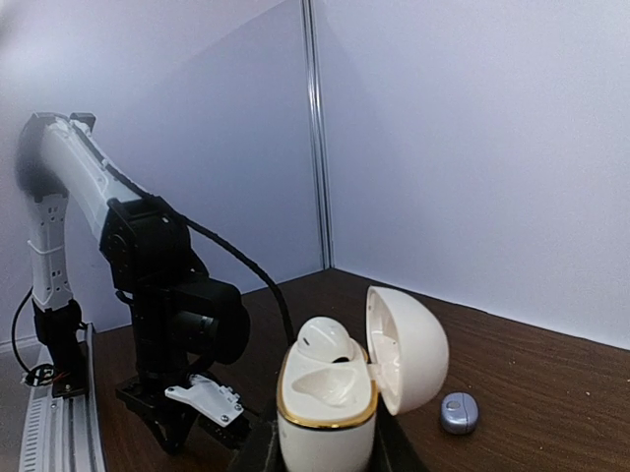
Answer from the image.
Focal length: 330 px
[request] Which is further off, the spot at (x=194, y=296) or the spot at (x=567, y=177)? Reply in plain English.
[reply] As for the spot at (x=194, y=296) and the spot at (x=567, y=177), the farther away is the spot at (x=567, y=177).
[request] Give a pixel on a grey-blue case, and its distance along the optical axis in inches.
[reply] (x=460, y=411), 13.1 inches
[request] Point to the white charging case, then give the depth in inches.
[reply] (x=325, y=424), 2.3 inches
